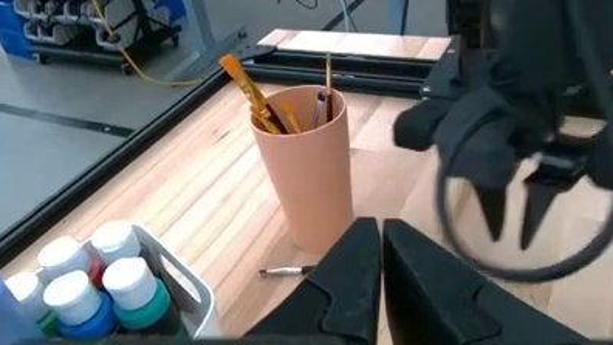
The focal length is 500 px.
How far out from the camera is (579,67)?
0.235m

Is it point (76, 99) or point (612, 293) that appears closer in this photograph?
point (612, 293)

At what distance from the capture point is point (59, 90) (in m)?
3.124

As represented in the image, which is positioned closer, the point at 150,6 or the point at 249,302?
the point at 249,302

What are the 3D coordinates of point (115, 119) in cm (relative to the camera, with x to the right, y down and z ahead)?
(-100.5, -27.9, 269.6)

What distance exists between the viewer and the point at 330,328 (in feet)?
0.202

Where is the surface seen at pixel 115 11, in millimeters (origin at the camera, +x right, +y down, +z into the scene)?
(-1094, -926, 2908)

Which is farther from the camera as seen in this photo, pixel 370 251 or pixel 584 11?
pixel 584 11

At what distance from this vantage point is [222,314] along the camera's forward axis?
41.3cm

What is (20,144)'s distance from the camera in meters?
2.644

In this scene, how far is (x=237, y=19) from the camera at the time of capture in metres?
3.496

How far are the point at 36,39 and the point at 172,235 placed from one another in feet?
11.572

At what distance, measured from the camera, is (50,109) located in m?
2.937

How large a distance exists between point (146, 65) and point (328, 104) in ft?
9.875

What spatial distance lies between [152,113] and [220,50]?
69.8 centimetres

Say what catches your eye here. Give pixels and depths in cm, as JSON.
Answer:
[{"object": "cup", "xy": [308, 161], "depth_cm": 37.5}]

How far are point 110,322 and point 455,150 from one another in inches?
9.62

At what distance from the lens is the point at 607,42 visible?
229 mm
